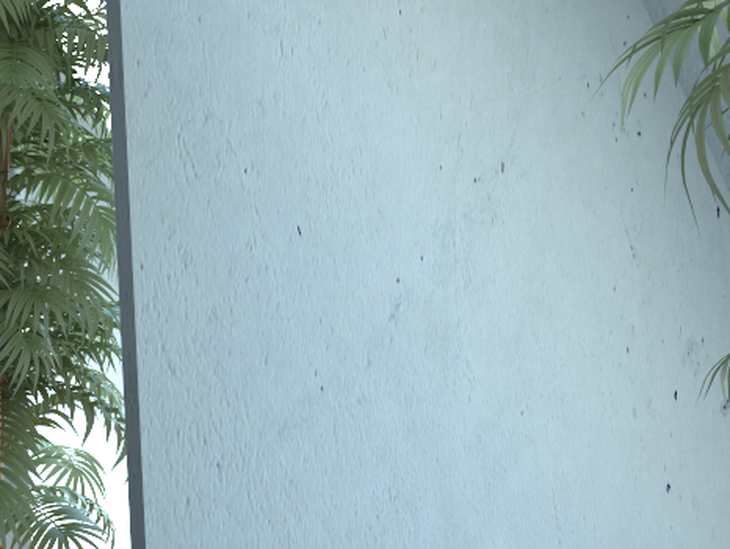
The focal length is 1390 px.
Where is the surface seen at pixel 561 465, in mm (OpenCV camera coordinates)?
(324, 314, 2374)

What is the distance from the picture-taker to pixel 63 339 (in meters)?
1.68

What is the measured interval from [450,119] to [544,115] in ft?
0.78

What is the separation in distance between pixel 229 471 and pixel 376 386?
296mm

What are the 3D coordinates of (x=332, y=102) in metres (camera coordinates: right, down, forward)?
(-0.05, -0.25, 1.98)

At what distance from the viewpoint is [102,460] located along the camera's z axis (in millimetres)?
1726

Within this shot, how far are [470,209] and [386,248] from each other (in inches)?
8.0

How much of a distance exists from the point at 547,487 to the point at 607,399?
0.21m

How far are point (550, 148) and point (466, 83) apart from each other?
0.77ft

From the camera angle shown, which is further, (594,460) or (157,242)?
(594,460)

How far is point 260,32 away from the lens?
1877 mm

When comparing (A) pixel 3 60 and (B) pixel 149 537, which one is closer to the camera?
(A) pixel 3 60

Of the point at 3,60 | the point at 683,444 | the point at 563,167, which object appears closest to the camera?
the point at 3,60

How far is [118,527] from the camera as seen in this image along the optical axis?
175 cm

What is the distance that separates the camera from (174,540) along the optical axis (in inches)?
70.5

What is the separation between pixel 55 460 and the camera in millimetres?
1676

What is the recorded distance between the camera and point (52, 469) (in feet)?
5.49

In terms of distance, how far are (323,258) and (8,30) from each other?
0.58 metres

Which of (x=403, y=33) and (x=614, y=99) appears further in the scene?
(x=614, y=99)

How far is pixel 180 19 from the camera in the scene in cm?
178

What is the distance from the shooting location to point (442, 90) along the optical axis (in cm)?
215

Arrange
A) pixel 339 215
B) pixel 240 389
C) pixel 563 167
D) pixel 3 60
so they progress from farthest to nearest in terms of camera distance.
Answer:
pixel 563 167
pixel 339 215
pixel 240 389
pixel 3 60

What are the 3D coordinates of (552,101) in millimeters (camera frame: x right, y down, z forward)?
(313, -291, 2346)
